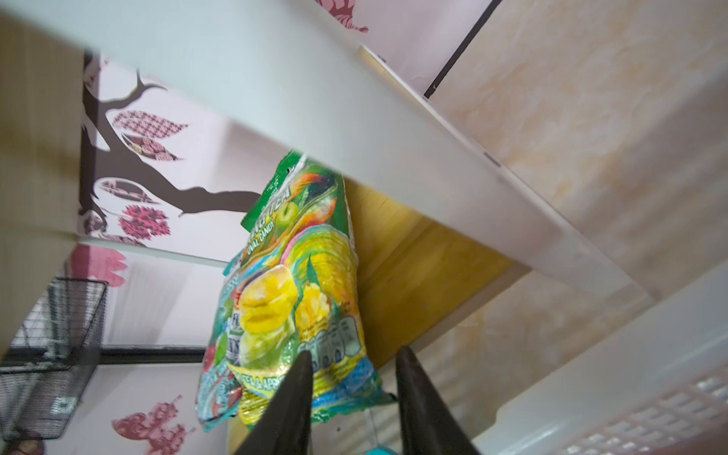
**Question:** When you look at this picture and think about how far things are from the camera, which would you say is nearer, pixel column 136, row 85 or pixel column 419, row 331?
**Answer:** pixel column 419, row 331

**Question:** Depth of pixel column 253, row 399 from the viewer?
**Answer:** 0.154 meters

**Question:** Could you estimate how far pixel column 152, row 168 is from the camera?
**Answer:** 0.417 meters

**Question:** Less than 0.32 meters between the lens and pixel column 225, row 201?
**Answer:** nope

